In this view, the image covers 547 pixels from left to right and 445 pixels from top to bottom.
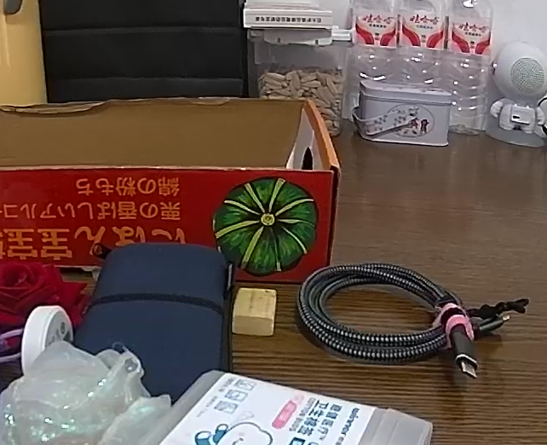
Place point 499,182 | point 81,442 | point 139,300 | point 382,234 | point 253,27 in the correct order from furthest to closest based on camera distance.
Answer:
point 253,27, point 499,182, point 382,234, point 139,300, point 81,442

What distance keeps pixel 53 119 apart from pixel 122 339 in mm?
363

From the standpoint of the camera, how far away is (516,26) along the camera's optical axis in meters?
0.813

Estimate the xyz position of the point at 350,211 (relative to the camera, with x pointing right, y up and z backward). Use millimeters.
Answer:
(62, 9, -510)

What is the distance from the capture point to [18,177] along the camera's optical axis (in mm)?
347

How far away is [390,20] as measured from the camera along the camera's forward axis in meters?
0.781

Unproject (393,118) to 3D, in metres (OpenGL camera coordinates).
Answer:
(0.142, 0.124, -0.732)

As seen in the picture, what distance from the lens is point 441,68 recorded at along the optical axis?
78.8 centimetres

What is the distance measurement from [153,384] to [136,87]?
1.881 ft

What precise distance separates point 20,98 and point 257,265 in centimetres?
40.9

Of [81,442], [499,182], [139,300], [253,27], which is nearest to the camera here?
[81,442]

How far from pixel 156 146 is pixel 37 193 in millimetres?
232

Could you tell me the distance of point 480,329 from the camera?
32.5 cm

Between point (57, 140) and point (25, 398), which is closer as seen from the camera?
point (25, 398)

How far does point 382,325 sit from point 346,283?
4.1 centimetres

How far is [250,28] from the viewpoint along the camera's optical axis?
26.99 inches

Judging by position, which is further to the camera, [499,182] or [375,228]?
[499,182]

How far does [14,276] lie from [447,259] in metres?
0.282

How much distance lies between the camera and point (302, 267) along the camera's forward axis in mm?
374

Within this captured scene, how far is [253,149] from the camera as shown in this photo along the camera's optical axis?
57.8 cm

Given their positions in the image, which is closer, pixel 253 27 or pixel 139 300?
pixel 139 300

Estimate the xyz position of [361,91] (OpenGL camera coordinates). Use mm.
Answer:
(108, 157, -749)

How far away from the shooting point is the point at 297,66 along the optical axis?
0.735 meters
